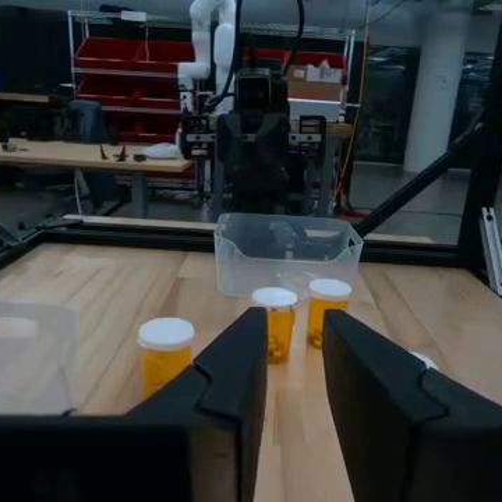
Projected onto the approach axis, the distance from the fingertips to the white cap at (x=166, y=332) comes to 23.2 cm.
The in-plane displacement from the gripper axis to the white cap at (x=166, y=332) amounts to 8.9 cm left and 13.2 cm down.
